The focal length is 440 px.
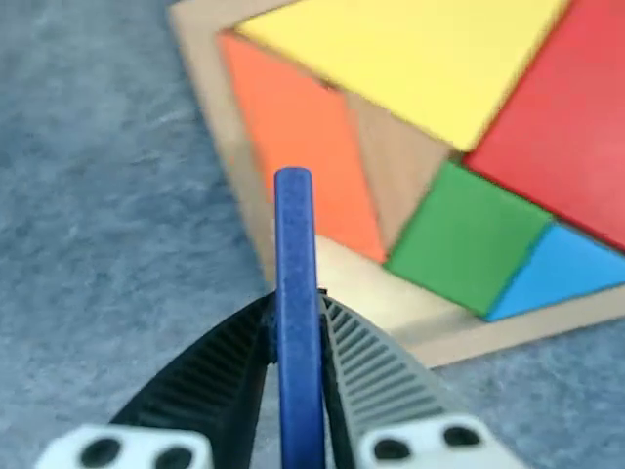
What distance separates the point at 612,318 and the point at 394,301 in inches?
2.53

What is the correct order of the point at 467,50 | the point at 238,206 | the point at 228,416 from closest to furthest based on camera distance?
the point at 228,416, the point at 467,50, the point at 238,206

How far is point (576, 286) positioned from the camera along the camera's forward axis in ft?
0.419

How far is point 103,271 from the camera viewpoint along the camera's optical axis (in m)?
0.140

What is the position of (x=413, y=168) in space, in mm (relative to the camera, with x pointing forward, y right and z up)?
(119, 27, 18)

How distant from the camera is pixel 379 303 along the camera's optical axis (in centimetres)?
14.0

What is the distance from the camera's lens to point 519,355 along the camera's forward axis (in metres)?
0.147

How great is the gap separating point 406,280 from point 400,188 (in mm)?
28

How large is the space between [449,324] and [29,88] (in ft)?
0.464

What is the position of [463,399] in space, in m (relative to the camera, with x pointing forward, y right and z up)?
(0.152, 0.052, -0.056)

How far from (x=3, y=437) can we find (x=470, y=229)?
0.180 m

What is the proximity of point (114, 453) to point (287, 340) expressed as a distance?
0.039m

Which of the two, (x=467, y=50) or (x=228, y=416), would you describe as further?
(x=467, y=50)

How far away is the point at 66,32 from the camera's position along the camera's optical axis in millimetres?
119

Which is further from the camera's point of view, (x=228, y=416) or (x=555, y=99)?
(x=555, y=99)

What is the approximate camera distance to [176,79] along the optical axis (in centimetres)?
12.2

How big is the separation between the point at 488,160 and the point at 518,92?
0.018m

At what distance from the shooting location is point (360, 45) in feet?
0.362

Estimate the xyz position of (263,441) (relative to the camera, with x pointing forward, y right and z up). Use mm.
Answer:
(159, -18, -74)

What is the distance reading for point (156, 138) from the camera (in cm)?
12.7

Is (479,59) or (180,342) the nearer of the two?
(479,59)

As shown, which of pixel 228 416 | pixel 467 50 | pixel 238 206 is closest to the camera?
pixel 228 416

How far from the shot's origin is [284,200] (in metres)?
0.103
